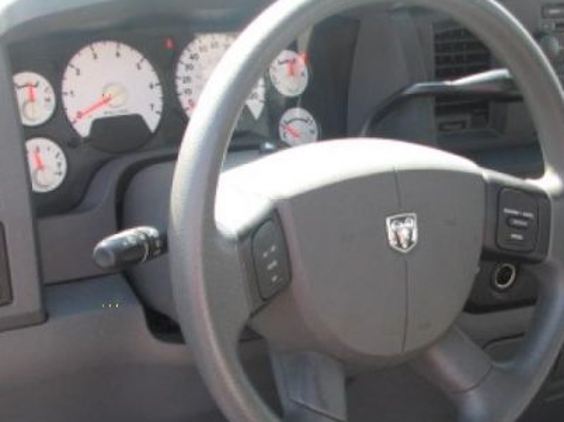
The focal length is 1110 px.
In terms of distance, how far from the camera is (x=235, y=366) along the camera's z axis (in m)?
1.23

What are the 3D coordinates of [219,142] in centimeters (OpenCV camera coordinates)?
(-7, -7, 121)

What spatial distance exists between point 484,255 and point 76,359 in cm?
60

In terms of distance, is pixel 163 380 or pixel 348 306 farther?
pixel 163 380

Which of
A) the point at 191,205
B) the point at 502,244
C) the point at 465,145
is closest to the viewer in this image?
the point at 191,205

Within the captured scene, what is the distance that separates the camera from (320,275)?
4.25 ft

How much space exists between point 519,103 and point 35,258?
875 mm

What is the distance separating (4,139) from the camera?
1.48 m

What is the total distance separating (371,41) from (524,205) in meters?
0.44

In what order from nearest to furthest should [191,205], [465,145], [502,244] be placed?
[191,205]
[502,244]
[465,145]

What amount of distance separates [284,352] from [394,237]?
20cm

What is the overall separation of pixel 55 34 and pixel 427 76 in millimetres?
587

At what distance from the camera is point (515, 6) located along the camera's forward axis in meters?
1.88

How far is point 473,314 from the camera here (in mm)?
1865

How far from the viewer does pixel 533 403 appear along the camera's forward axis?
2.14 m

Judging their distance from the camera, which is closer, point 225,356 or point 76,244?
point 225,356

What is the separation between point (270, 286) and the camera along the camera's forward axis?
128 cm

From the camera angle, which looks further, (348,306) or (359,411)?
(359,411)

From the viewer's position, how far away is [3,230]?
1491 millimetres

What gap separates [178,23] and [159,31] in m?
0.03

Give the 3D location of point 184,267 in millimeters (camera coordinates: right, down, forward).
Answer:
(-105, 61, 1217)

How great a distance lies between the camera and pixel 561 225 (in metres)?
1.51

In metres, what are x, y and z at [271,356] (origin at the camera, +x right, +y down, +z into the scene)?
(-0.01, 0.18, 1.40)
